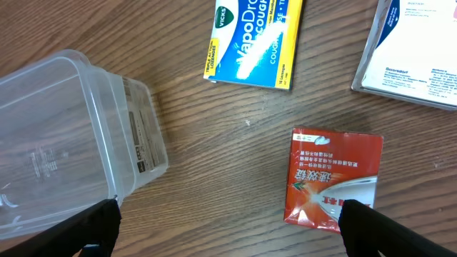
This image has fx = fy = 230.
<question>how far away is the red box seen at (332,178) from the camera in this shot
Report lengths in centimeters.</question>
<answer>approximately 19.6 cm</answer>
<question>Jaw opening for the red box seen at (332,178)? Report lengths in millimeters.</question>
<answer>approximately 69 mm</answer>
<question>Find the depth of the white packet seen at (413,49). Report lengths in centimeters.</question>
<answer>approximately 16.7 cm</answer>
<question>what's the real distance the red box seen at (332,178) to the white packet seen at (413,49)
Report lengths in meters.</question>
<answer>approximately 0.114 m</answer>
